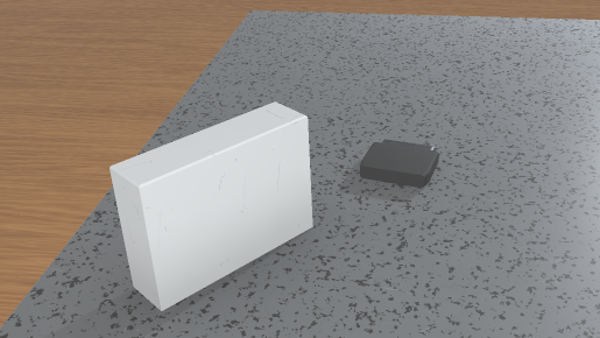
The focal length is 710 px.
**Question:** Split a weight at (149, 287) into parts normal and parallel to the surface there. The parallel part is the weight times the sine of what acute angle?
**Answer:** 90 degrees.

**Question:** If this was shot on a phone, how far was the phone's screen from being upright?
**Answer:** 30 degrees.

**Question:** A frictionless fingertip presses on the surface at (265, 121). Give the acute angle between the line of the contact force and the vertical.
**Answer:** 0 degrees.

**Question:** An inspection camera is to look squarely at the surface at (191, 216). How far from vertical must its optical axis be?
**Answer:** 90 degrees.

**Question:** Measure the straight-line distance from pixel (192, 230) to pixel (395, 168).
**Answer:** 12.6 cm.

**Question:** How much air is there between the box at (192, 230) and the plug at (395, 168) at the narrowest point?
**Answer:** 4.9 cm.

